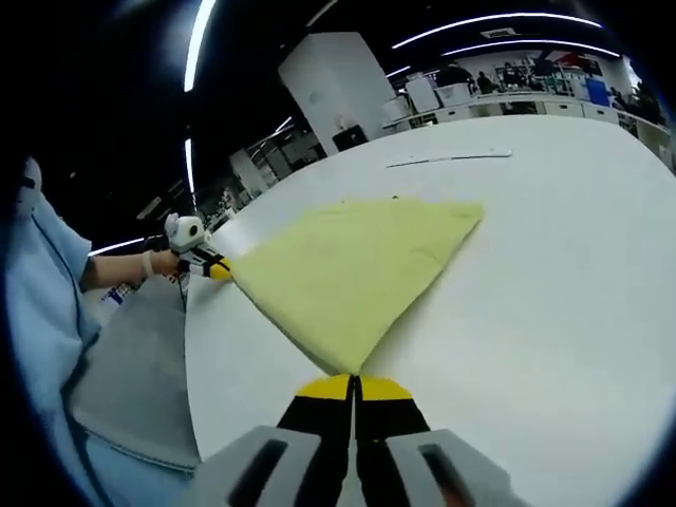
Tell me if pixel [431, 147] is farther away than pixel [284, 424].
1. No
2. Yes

2.

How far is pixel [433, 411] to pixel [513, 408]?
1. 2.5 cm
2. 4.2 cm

2.

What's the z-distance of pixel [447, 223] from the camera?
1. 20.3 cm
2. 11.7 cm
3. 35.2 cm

1.

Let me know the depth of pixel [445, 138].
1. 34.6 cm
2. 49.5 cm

2.

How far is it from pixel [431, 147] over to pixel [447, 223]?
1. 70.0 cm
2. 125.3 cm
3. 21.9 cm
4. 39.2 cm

4.

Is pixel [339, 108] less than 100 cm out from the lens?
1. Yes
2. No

2.

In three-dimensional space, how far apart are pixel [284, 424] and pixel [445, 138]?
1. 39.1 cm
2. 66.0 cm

2.

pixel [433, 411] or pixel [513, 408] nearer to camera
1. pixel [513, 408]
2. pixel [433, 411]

1.

